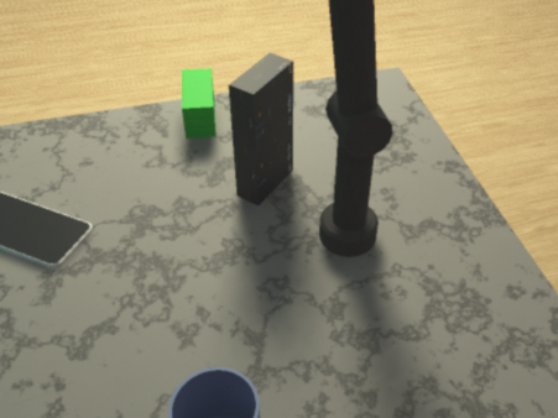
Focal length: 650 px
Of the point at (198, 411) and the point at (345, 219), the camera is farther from the point at (345, 219).
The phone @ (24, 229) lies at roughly 84.7cm from the camera.
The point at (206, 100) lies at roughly 95.5cm from the camera.
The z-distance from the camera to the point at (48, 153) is 96.0cm.
